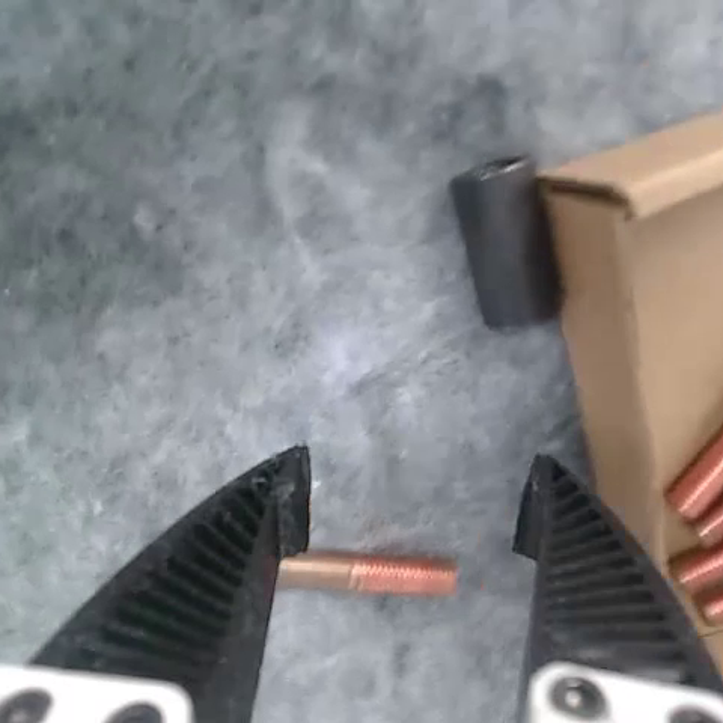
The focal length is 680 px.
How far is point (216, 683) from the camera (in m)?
0.080
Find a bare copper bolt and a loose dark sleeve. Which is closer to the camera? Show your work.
Bare copper bolt: pixel (369, 573), depth ≈ 17.6 cm
Loose dark sleeve: pixel (508, 240), depth ≈ 14.8 cm
Compare the depths: 14.8 < 17.6
Answer: loose dark sleeve
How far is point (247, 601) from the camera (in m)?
0.096
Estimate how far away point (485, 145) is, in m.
0.153
